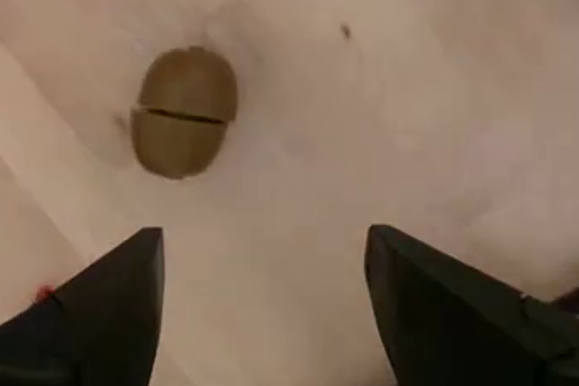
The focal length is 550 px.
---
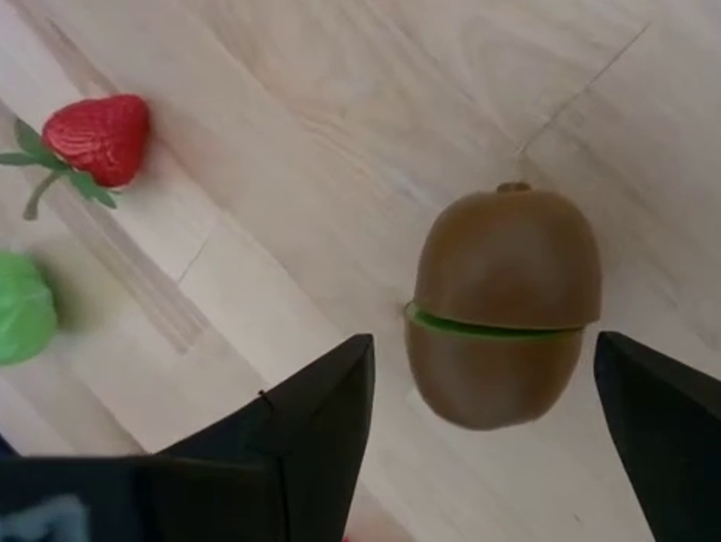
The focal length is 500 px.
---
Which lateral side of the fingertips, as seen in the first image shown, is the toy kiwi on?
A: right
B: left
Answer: B
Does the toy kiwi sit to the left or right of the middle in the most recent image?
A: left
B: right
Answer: B
